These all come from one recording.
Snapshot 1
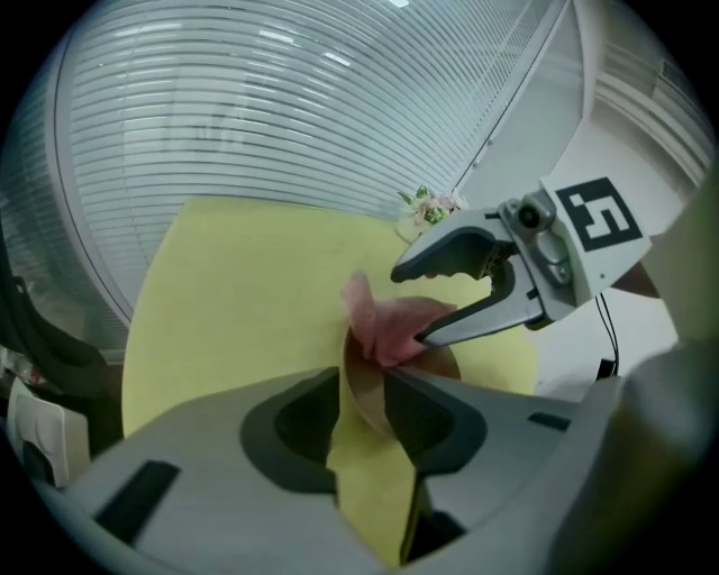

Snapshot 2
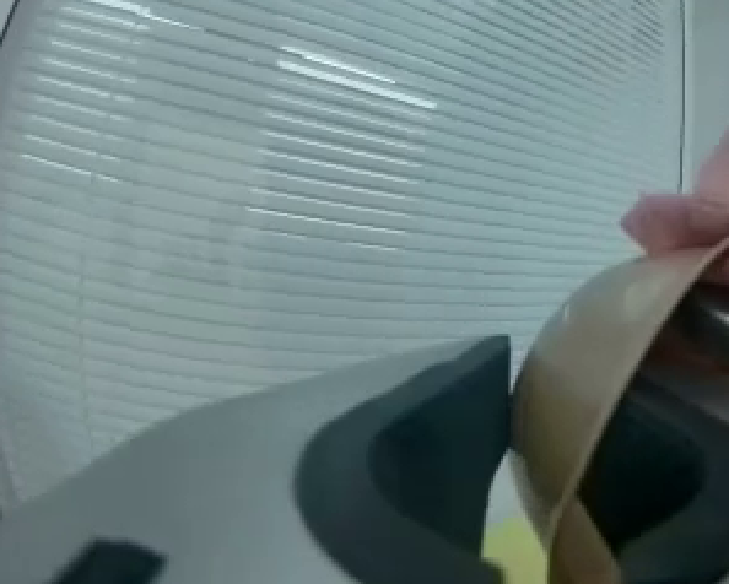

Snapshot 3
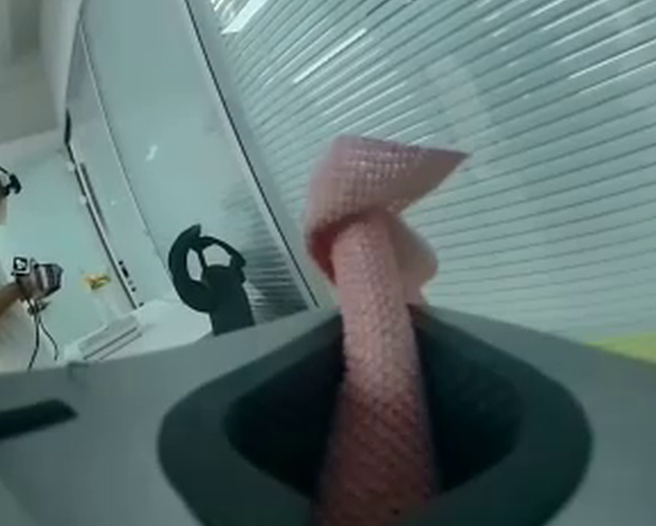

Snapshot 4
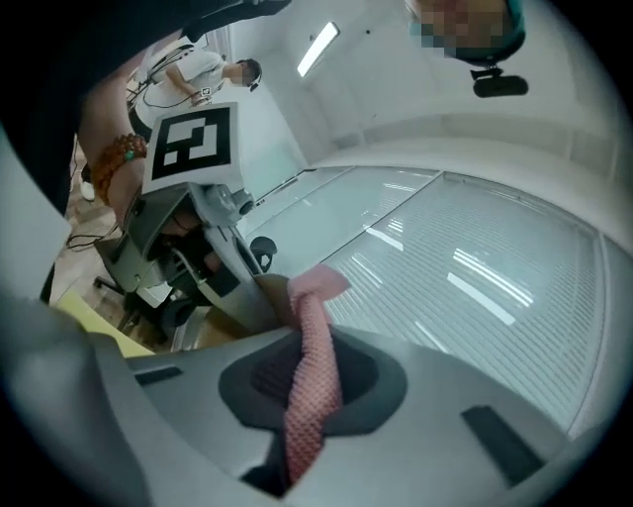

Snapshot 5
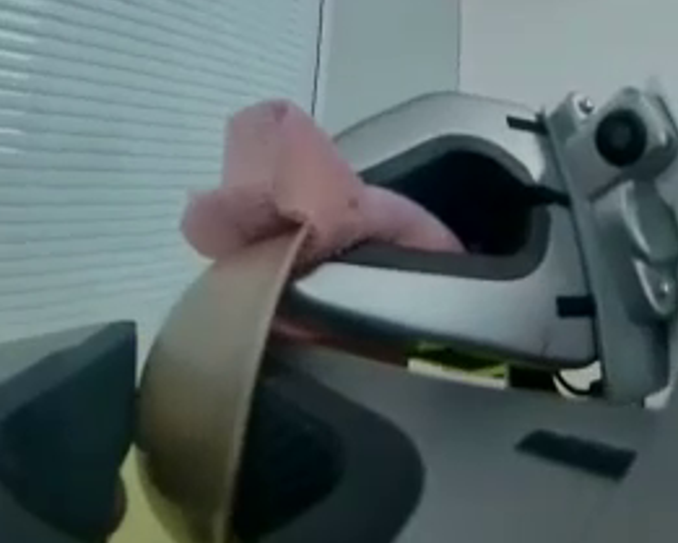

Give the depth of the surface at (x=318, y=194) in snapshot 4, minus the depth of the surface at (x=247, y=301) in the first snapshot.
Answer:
1.255 meters
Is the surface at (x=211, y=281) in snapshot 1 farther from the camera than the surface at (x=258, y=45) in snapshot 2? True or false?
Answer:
false
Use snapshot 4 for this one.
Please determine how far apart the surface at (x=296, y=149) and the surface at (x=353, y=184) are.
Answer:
roughly 2.305 meters
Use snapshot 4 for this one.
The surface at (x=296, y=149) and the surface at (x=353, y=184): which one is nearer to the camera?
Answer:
the surface at (x=353, y=184)
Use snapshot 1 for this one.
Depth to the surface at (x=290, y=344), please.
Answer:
roughly 0.155 meters
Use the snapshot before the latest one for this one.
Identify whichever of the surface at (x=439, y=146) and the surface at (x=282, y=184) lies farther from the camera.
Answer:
the surface at (x=282, y=184)
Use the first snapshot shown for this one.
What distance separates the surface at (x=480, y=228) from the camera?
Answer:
roughly 0.119 meters
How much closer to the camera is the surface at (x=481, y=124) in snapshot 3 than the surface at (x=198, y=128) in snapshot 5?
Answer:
0.141 meters
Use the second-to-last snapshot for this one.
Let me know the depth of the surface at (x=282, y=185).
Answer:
roughly 2.744 meters
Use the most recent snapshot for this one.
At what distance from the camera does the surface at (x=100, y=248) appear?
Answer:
roughly 0.442 meters
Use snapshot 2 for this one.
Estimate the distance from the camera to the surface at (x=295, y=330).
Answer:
roughly 0.465 meters
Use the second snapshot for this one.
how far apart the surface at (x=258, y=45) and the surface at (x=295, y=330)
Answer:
roughly 0.321 meters
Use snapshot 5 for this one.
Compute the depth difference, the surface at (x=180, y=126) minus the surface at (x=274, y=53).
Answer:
roughly -0.124 meters
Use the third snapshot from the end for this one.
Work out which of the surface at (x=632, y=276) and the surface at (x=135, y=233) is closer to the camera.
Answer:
the surface at (x=632, y=276)
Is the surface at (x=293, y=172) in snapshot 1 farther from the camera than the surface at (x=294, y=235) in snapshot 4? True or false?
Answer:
false
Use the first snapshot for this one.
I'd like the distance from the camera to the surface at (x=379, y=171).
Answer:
roughly 0.389 meters
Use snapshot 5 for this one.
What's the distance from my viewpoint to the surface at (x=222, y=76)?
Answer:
roughly 0.528 meters
